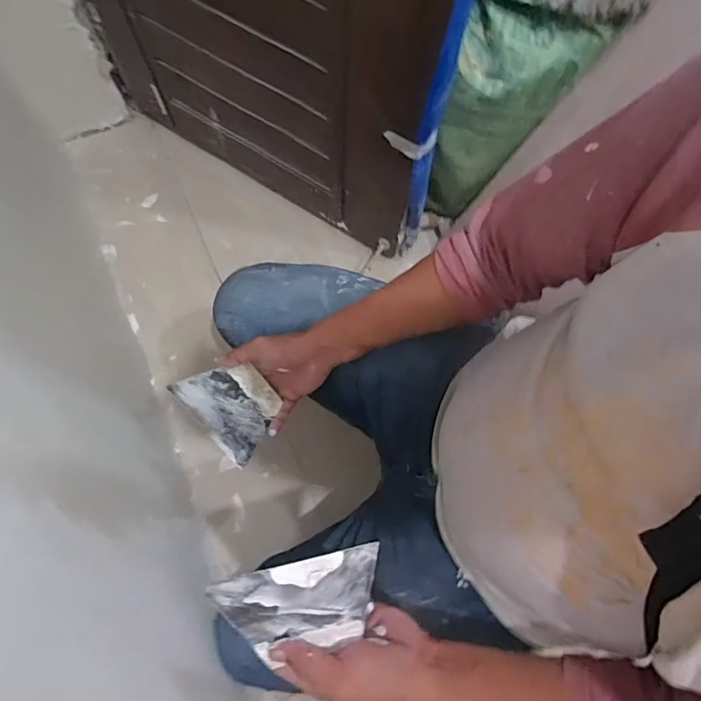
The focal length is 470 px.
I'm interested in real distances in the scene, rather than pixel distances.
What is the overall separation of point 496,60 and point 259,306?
48.6 cm

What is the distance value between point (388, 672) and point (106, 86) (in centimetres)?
113.9

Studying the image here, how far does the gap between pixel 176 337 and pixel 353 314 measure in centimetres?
49.4

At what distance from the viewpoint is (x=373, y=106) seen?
2.165 ft

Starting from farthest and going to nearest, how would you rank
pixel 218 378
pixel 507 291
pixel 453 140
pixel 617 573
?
pixel 453 140
pixel 218 378
pixel 507 291
pixel 617 573

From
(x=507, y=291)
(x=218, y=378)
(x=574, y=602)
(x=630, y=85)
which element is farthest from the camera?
(x=630, y=85)

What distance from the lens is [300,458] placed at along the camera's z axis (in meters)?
0.94

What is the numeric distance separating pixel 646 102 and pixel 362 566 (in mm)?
381

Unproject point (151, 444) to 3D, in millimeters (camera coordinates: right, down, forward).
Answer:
(-314, 148, 737)

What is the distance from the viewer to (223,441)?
59.6 centimetres

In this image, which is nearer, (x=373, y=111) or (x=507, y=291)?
(x=507, y=291)

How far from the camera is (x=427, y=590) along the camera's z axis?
0.52 meters

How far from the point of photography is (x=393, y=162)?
728mm

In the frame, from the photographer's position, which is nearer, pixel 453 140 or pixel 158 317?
pixel 453 140

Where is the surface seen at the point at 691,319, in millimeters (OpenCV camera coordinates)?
(179, -16, 248)

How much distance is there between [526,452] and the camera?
38.6cm

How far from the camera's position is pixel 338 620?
0.39 metres

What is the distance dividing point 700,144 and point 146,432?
29.54 inches

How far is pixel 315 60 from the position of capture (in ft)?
2.09

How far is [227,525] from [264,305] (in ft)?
1.33

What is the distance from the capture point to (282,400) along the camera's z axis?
0.62 metres

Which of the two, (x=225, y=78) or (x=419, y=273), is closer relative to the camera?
(x=419, y=273)

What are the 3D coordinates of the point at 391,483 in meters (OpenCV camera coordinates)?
(0.049, 0.160, 0.565)
